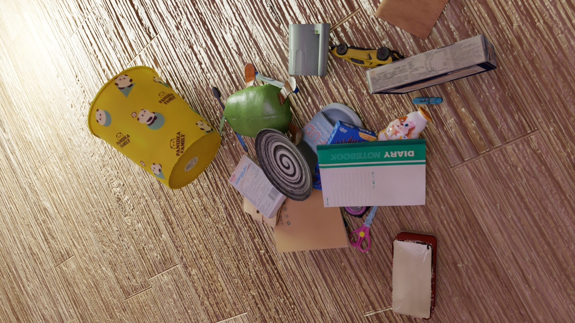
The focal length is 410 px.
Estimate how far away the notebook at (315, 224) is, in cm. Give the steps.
Endpoints: (273, 229), (346, 229)
True size ≈ 17.3 cm
Size in pixels = 346 − 273 = 73 px
Distance from the camera = focal length × true size / size in pixels = 410 × 17.3 / 73 = 97.2 cm
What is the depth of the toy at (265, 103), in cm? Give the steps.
Endpoints: (220, 119), (302, 133)
True size ≈ 19.1 cm
Size in pixels = √((302 − 220)² + (133 − 119)²) = 83 px
Distance from the camera = focal length × true size / size in pixels = 410 × 19.1 / 83 = 94.3 cm
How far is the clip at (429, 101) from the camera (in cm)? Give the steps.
Endpoints: (412, 100), (443, 100)
True size ≈ 6.0 cm
Size in pixels = 443 − 412 = 31 px
Distance from the camera = focal length × true size / size in pixels = 410 × 6.0 / 31 = 79.4 cm
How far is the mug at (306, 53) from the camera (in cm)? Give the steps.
Endpoints: (309, 24), (309, 75)
True size ≈ 10.7 cm
Size in pixels = 75 − 24 = 51 px
Distance from the camera = focal length × true size / size in pixels = 410 × 10.7 / 51 = 86.0 cm
